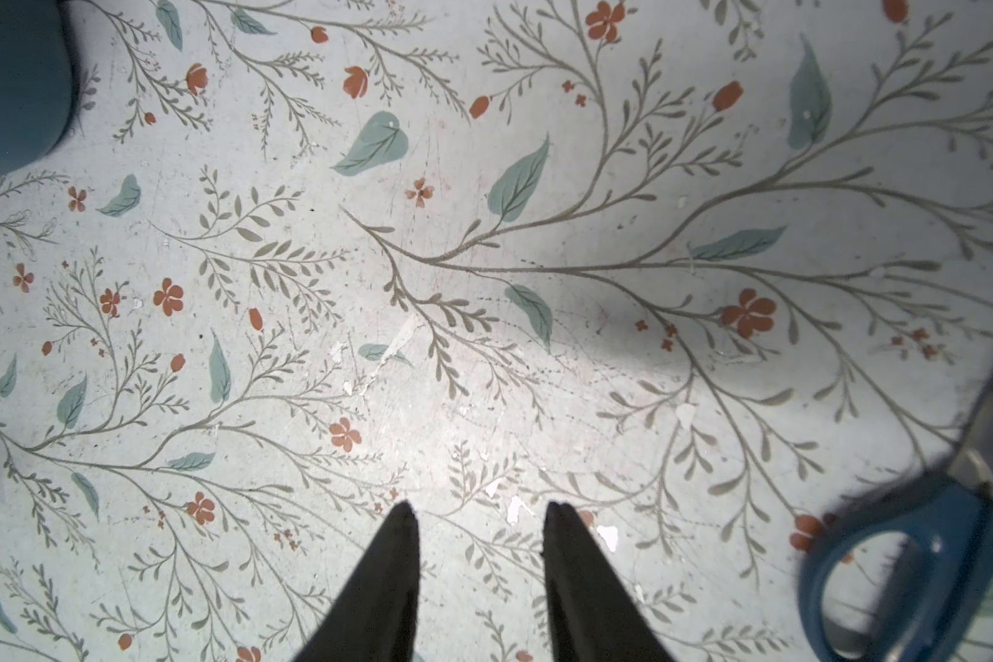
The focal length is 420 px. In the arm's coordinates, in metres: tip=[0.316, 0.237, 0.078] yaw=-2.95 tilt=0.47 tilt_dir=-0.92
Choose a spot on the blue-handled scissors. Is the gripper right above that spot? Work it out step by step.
Blue-handled scissors: at (961, 518)
Spot straight below the gripper: (528, 418)
Gap right in the picture: about 0.132 m
Gap up in the picture: about -0.016 m
Picture right, in the arm's axes = (cos(yaw), sin(yaw)) = (cos(-2.95), sin(-2.95)) = (-0.982, -0.190)
Picture up, in the arm's axes = (-sin(yaw), cos(yaw)) = (0.190, -0.982)
Move = gap right * picture right + gap up * picture up = 0.132 * (-0.982, -0.190) + (-0.016) * (0.190, -0.982) = (-0.133, -0.009) m
Goal = tip + move = (0.316, 0.237) + (-0.133, -0.009) = (0.183, 0.228) m
Length of the move = sqrt((-0.133)^2 + (-0.009)^2) = 0.133 m
Lined up (within 0.02 m)? 0.133 >= 0.02, so no
